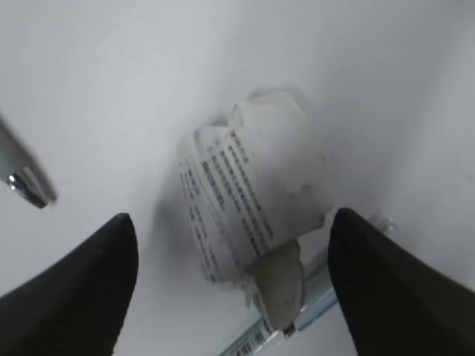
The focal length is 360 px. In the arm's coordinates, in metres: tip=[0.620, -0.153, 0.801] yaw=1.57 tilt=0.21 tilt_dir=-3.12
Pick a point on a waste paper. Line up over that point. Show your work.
Waste paper: pixel (252, 200)
Spot straight below the gripper: (235, 240)
Error right in the image ≈ 0.005 m
Error up in the image ≈ 0.015 m
Image right, in the arm's axes = (cos(yaw), sin(yaw)) = (cos(1.57), sin(1.57)) = (0.001, 1.000)
Image up, in the arm's axes = (-sin(yaw), cos(yaw)) = (-1.000, 0.001)
Move = error right × image right + error up × image up = 0.005 × (0.001, 1.000) + 0.015 × (-1.000, 0.001) = (-0.015, 0.005) m
Goal = tip + move = (0.620, -0.153) + (-0.015, 0.005) = (0.605, -0.148) m
Distance to move = √((-0.015)² + 0.005²) = 0.016 m
Lined up before the move (within 0.02 m)? 0.016 < 0.02, so yes
